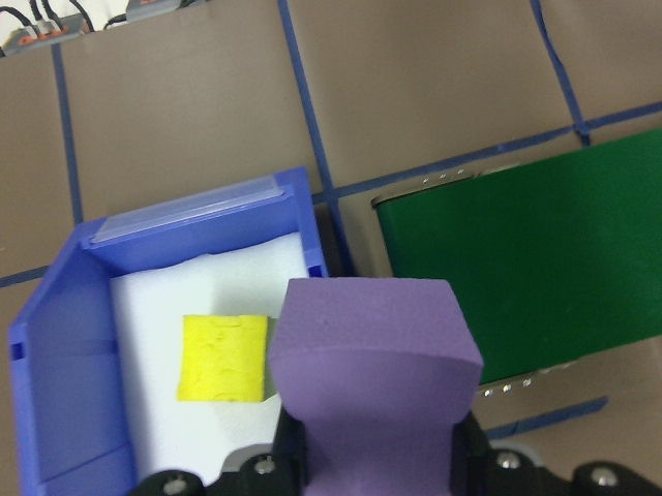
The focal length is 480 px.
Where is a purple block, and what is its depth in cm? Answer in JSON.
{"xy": [375, 361], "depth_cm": 12.8}
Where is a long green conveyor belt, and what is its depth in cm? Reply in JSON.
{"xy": [545, 247], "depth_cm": 34.7}
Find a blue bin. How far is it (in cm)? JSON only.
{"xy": [74, 441], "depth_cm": 30.8}
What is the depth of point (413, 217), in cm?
35.5
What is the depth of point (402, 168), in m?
0.422
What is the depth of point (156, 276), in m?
0.381
